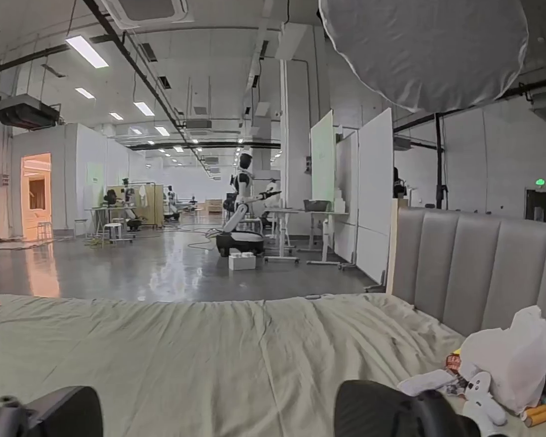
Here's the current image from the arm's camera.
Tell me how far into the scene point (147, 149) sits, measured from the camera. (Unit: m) ~6.899 meters
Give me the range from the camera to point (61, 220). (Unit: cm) ~560.7 centimeters
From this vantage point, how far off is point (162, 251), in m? ~4.567 meters
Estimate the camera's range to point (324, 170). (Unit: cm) ~408.5 centimeters
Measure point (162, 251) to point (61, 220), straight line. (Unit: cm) ~345.8 centimeters
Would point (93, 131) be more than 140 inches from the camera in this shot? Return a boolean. True
